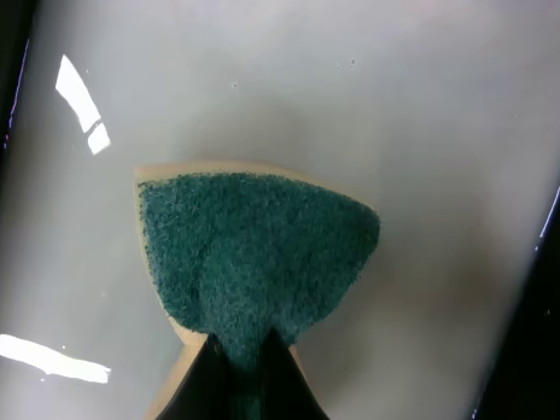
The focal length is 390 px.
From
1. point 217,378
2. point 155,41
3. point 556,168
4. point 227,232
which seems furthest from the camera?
point 556,168

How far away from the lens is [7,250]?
4.51 inches

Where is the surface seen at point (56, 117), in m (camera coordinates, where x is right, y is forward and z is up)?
(-0.067, 0.112, 0.028)

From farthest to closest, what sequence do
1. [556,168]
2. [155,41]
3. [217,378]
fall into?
[556,168]
[155,41]
[217,378]

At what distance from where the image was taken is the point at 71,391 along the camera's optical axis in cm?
12.4

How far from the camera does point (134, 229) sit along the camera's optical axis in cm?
12.0

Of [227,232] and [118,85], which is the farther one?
[118,85]

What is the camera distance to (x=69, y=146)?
4.47 inches

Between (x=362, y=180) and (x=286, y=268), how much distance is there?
0.152 feet

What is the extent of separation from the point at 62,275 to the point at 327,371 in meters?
0.093

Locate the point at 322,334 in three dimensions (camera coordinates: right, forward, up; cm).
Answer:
(1.4, 13.1, -4.1)

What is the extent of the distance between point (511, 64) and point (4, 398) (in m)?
0.195

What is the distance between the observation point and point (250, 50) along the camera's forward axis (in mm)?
117

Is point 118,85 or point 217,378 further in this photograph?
point 118,85

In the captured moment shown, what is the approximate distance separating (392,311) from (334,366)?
0.087ft

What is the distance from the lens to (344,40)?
12.0cm

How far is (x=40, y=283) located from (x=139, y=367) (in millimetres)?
42

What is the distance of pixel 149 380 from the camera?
4.99 inches

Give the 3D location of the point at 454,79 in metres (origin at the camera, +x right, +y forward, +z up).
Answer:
(0.053, 0.125, 0.040)

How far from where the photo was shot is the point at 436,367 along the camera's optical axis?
5.43 inches

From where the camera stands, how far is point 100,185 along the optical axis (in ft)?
0.382

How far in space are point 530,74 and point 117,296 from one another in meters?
0.148

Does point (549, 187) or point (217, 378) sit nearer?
point (217, 378)
